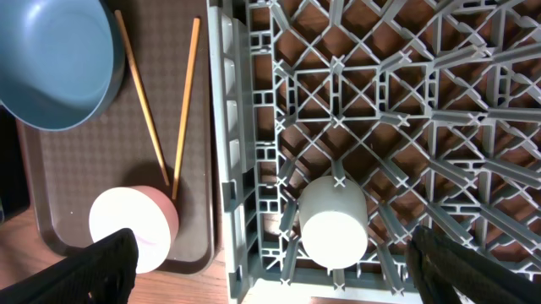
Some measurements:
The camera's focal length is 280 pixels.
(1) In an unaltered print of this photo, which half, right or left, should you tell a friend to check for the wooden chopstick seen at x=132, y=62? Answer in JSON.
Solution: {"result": "left"}
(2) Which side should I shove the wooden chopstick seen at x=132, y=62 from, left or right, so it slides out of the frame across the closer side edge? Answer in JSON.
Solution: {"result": "right"}
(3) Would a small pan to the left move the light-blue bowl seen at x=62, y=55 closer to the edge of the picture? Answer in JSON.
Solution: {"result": "no"}
